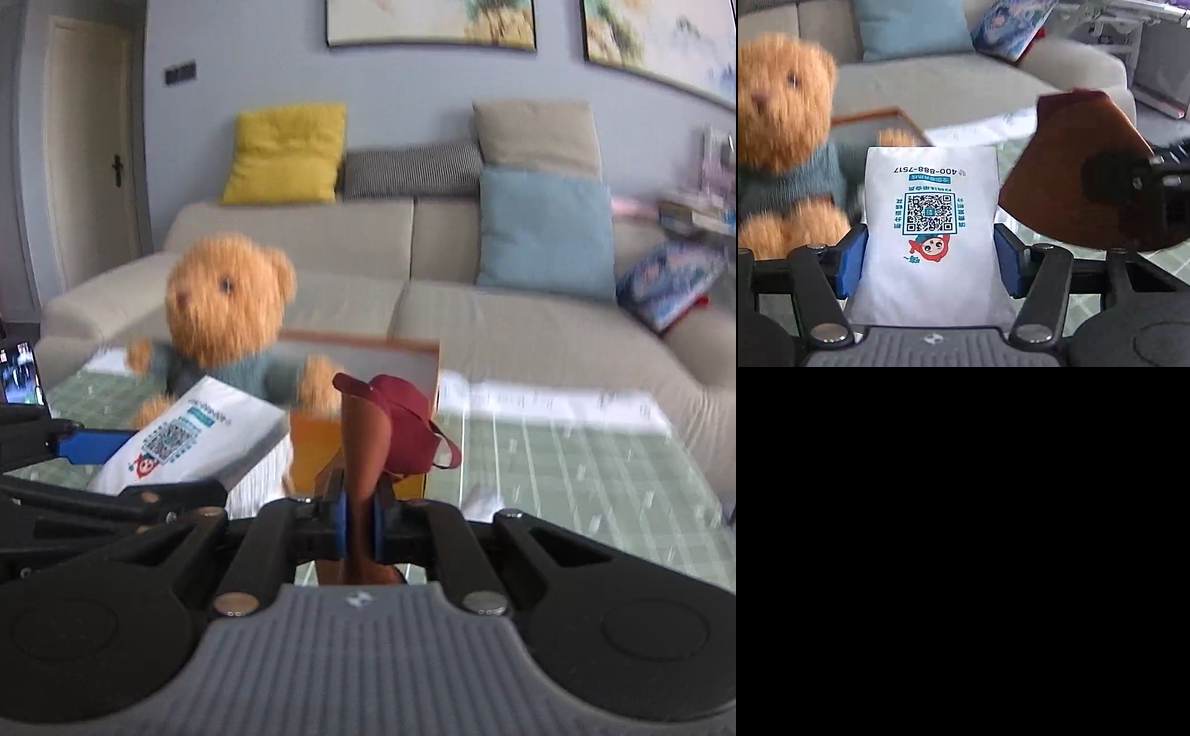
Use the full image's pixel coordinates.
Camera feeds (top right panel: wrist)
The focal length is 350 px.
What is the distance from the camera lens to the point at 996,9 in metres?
1.29

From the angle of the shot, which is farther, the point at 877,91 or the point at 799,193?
the point at 877,91

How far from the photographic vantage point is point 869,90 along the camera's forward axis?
90.3 centimetres

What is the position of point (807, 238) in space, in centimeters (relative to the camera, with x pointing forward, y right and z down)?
(21.5, -10.4, 3.9)

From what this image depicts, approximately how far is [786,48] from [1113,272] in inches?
10.16

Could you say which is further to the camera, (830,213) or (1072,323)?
(1072,323)

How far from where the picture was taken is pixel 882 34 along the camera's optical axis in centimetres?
112.2

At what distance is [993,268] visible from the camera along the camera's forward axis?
13.0cm

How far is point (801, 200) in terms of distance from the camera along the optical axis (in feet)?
0.80

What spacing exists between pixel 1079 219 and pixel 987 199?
63 millimetres

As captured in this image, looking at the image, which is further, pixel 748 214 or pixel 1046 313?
pixel 748 214

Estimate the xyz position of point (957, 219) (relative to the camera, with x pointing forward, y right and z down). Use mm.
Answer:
(142, -3, 15)

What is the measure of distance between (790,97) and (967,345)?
0.732 ft

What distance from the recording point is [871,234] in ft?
0.44

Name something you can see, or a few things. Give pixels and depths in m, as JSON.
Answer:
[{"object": "white soft packet", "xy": [930, 210], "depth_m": 0.143}, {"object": "brown teddy bear", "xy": [775, 141], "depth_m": 0.224}]

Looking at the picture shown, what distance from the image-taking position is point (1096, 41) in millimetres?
1906

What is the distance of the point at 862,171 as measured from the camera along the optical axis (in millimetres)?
281

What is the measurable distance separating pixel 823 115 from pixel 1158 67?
2.38m
